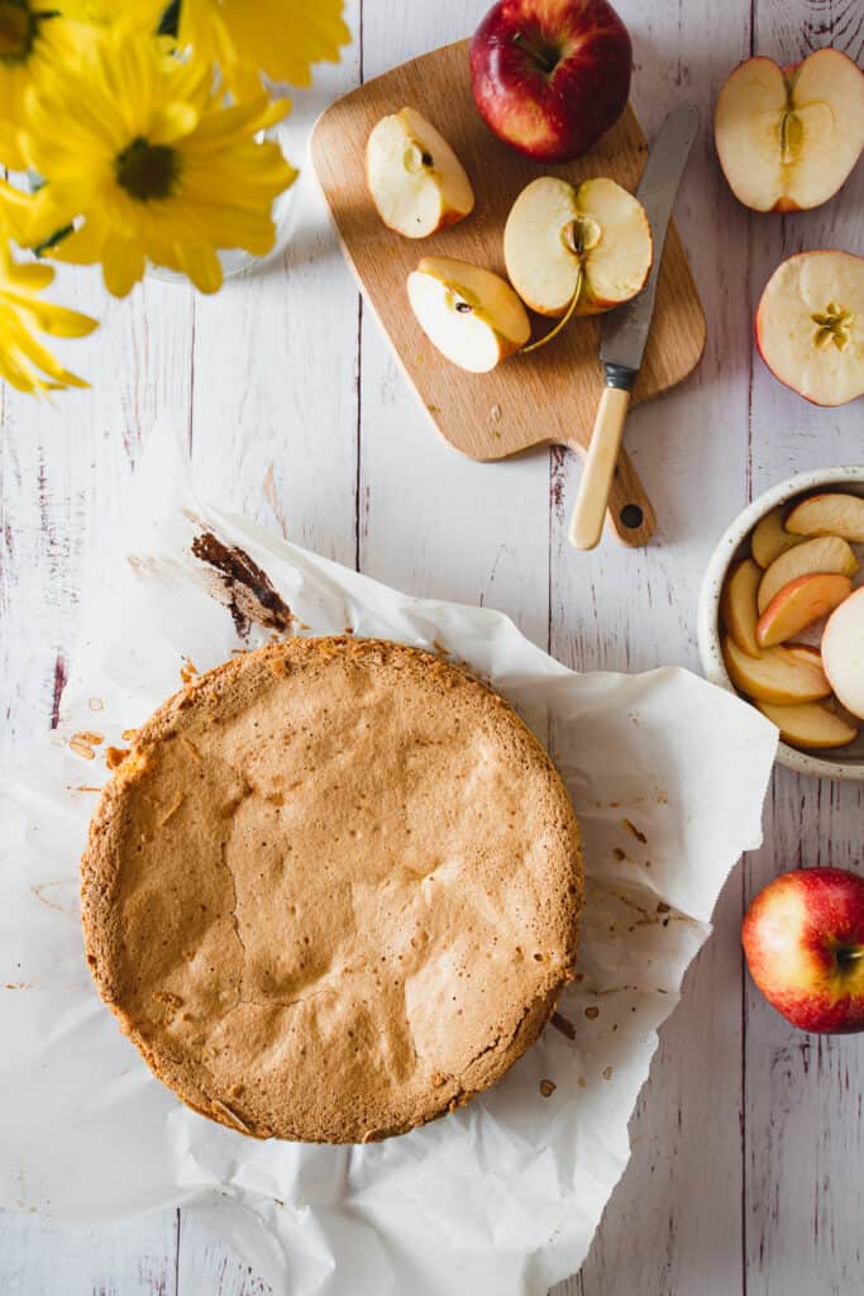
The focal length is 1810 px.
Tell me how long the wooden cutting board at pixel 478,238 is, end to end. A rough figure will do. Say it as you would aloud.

ten inches

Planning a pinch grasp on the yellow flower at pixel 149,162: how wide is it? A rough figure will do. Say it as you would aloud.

four inches

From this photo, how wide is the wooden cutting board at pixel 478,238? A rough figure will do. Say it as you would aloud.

six inches

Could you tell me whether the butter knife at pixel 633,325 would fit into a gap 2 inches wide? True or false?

true

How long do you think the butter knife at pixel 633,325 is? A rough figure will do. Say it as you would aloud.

nine inches

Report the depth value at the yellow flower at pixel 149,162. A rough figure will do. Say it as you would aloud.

twenty-four inches

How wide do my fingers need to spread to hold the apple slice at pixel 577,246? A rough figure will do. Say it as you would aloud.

three inches

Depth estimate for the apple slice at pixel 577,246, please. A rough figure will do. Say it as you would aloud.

thirty-three inches

